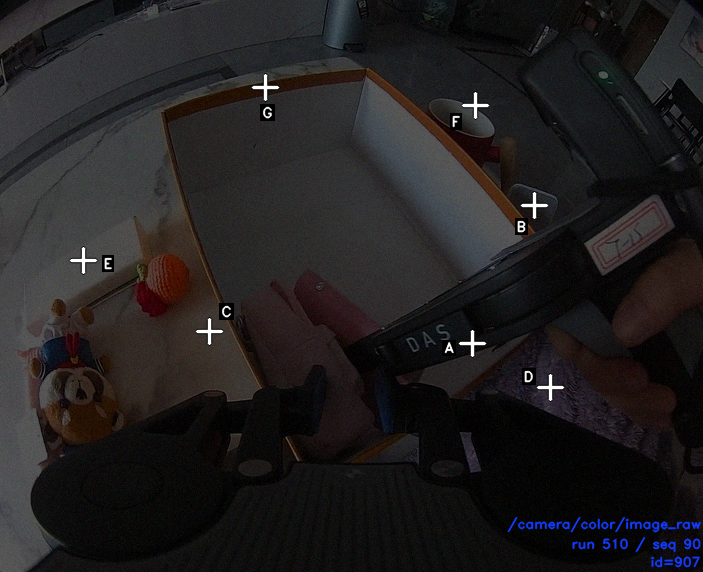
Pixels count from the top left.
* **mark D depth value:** 170 millimeters
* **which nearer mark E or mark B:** mark E
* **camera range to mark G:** 244 millimeters
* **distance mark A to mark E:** 316 millimeters
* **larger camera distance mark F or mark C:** mark F
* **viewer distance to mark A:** 97 millimeters
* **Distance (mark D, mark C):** 256 millimeters
